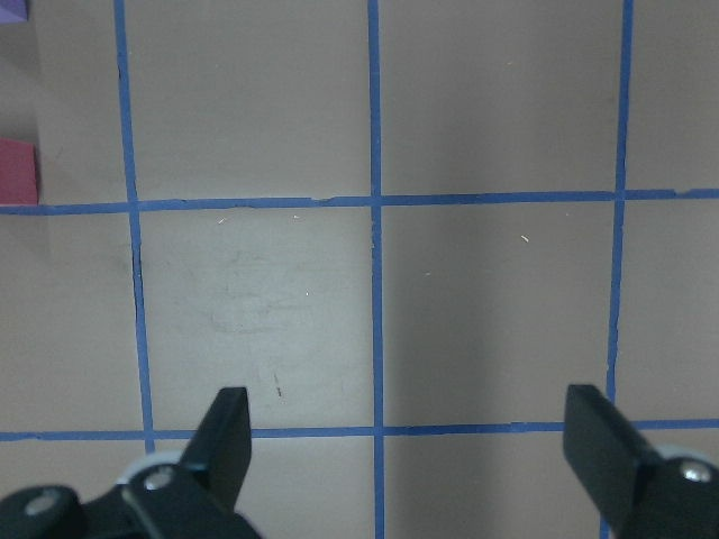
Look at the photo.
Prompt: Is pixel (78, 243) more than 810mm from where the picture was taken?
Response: No

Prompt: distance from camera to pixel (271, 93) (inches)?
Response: 20.0in

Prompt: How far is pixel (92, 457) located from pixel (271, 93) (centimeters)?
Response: 41.1cm

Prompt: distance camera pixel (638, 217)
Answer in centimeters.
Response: 51.9cm

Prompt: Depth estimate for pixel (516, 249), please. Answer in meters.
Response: 0.521m

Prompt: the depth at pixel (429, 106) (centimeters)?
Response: 51.0cm

